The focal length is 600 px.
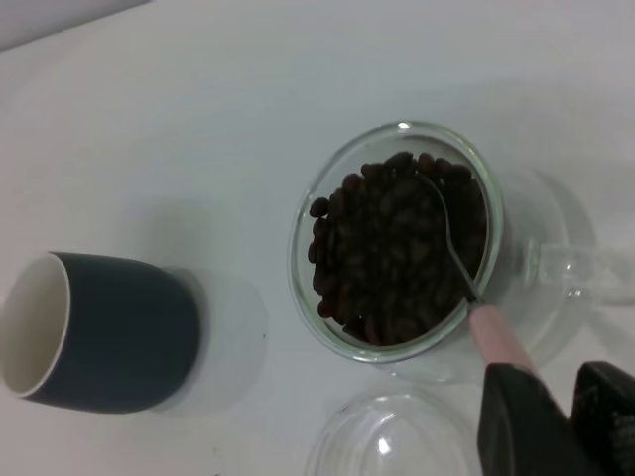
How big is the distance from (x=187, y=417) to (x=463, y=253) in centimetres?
22.5

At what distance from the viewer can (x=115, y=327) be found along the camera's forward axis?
1.071 feet

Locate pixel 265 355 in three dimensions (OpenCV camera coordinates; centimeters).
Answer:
(-2.6, 6.3, 34.1)

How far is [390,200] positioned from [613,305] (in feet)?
0.314

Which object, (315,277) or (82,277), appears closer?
(315,277)

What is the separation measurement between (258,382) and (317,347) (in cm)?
4.5

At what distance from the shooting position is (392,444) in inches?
11.03

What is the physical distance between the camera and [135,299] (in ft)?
1.122

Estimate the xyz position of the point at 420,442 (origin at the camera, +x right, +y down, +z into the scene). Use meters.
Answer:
(0.048, 0.089, 0.272)

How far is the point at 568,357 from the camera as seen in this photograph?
0.242 metres

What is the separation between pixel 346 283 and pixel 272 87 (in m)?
0.197

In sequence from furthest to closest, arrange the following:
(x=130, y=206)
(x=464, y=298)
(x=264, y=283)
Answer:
(x=130, y=206)
(x=264, y=283)
(x=464, y=298)

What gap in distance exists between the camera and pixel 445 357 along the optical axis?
27.3 centimetres

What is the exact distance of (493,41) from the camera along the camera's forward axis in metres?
0.298

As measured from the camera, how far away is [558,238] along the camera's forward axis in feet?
0.836

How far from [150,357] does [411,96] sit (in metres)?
0.205

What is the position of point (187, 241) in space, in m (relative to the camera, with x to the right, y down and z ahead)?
(-0.084, -0.001, 0.406)

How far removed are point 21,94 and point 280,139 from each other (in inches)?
15.26

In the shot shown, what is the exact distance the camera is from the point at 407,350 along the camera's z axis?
21.3 cm

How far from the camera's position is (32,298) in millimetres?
349

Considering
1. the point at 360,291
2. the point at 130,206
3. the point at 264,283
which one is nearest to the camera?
the point at 360,291

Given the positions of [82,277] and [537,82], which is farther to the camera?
[82,277]
